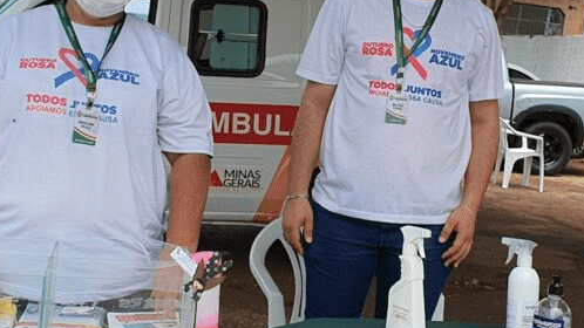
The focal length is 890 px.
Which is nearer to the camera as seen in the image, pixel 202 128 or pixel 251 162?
pixel 202 128

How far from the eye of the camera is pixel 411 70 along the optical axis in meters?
2.69

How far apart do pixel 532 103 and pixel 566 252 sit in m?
5.73

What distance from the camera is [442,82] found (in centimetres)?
272

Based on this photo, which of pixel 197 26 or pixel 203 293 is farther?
pixel 197 26

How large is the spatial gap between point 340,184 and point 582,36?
776 inches

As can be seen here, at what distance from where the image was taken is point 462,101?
279cm

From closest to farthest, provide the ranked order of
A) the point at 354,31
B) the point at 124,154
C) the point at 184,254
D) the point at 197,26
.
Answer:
the point at 184,254 → the point at 124,154 → the point at 354,31 → the point at 197,26

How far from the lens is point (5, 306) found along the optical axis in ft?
6.26

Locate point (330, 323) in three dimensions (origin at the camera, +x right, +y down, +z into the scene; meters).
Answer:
(0.11, 0.45, 2.53)

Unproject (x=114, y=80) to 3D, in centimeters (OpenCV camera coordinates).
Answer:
(-47, -22, 232)

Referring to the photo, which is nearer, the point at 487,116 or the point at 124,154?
the point at 124,154

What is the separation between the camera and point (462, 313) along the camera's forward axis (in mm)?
5785

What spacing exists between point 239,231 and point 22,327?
6.16 metres

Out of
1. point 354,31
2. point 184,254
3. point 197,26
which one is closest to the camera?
point 184,254

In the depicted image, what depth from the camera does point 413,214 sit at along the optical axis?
8.85 feet

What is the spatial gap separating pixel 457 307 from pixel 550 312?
3662 mm

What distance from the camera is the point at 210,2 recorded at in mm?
5989

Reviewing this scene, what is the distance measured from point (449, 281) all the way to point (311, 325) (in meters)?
4.19

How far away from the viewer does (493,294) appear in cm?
630

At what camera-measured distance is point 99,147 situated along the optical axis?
228 cm

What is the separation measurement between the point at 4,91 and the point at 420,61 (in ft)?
3.99

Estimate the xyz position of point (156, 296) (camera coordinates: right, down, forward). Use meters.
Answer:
(-0.30, 0.29, 1.95)
